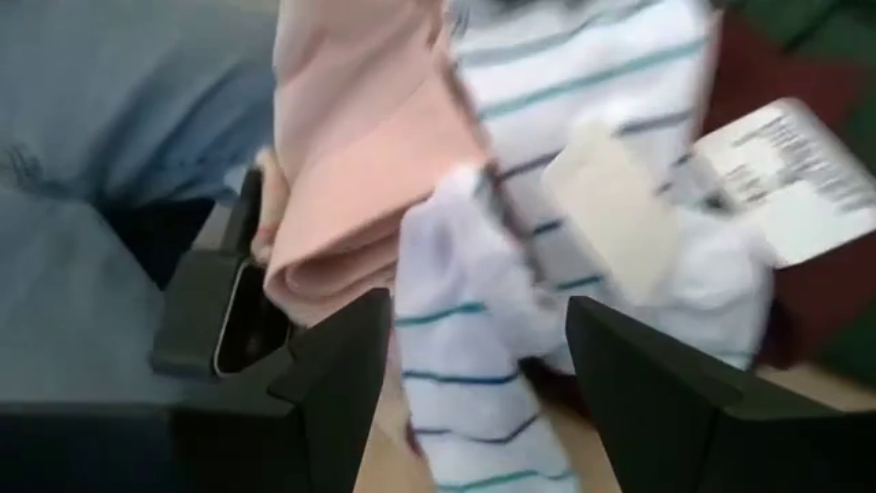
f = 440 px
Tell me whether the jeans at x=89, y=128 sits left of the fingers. Yes.
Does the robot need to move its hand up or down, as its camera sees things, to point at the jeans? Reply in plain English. In the camera picture, the vertical way to aim at the jeans is up.
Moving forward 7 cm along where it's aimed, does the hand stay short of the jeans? Yes.
